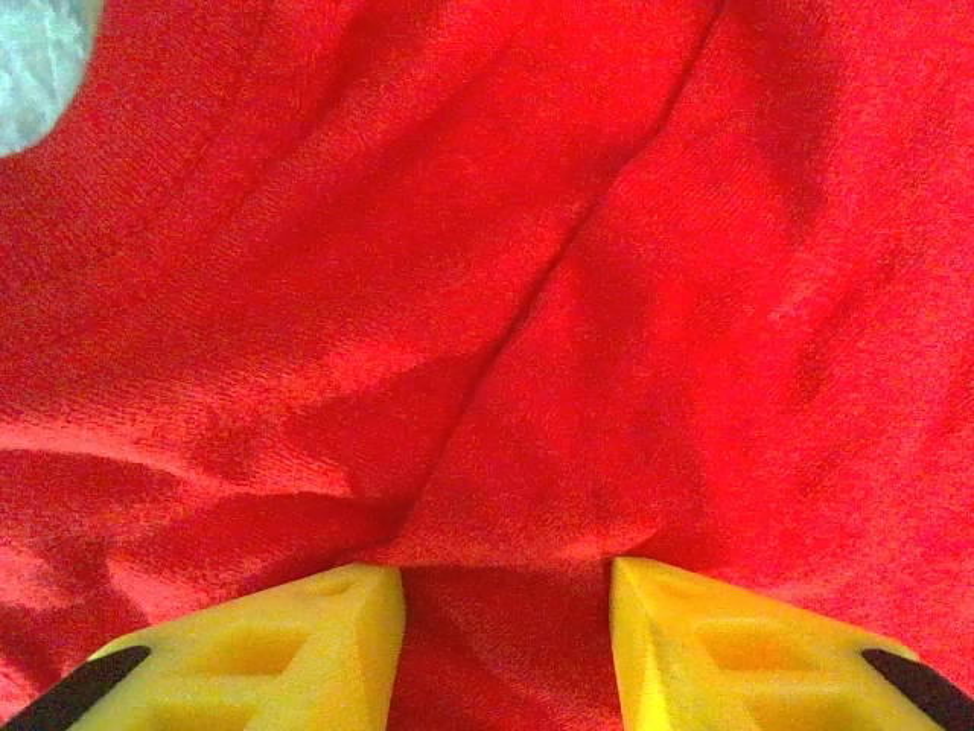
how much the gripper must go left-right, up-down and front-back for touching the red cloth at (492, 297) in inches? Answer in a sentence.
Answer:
The fingertips need to go 0.1 inches left, 1.7 inches up and 0.4 inches forward.
